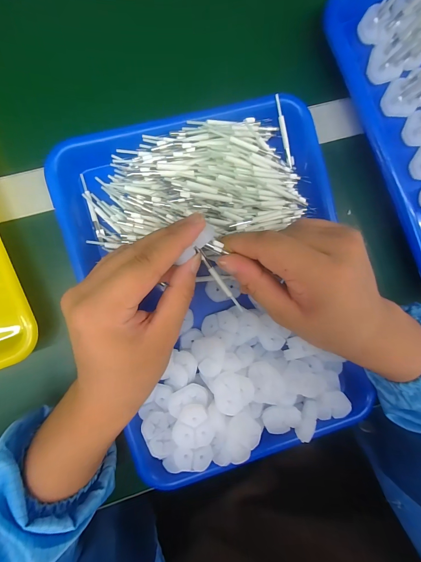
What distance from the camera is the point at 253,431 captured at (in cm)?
24.8

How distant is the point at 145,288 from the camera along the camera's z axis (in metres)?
0.163

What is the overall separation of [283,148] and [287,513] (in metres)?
0.356

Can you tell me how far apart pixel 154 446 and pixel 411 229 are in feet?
1.056

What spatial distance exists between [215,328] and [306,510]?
19.8 cm

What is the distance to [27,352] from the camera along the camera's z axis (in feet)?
0.780

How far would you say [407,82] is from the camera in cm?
26.3

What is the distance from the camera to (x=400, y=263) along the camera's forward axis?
1.020ft

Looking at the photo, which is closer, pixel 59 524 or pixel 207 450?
pixel 59 524

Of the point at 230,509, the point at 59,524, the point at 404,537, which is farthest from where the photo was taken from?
the point at 230,509

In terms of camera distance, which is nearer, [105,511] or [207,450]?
[207,450]

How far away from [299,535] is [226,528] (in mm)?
67

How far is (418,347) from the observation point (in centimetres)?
21.8

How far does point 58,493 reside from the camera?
0.640 feet

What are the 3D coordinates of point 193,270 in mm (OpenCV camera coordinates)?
(-12, -8, 192)

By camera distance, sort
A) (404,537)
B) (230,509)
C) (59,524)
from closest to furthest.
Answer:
(59,524)
(404,537)
(230,509)

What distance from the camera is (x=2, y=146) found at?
0.980 ft

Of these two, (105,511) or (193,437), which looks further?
(105,511)

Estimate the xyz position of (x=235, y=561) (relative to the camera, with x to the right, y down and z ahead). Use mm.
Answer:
(21, 235, 232)

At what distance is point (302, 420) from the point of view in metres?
0.255

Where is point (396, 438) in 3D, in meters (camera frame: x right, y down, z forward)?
(0.210, 0.177, 0.308)

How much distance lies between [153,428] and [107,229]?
0.614 feet

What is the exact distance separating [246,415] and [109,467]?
4.93 inches
